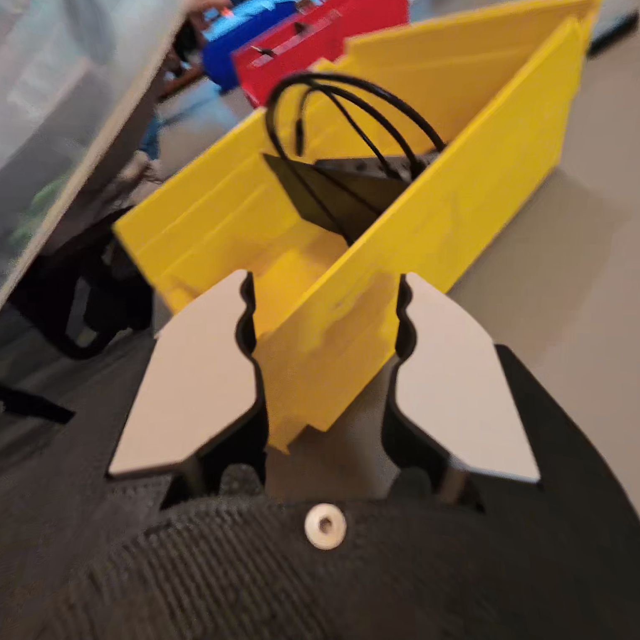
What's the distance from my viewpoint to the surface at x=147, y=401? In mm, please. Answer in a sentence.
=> Relative to the camera, the surface at x=147, y=401 sits at a depth of 77mm.
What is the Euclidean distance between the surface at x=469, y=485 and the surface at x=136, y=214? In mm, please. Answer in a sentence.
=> Measured in 3D, the distance from the surface at x=469, y=485 to the surface at x=136, y=214 is 280mm.
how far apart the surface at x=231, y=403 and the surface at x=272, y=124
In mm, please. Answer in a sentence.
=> The surface at x=231, y=403 and the surface at x=272, y=124 are 248mm apart.
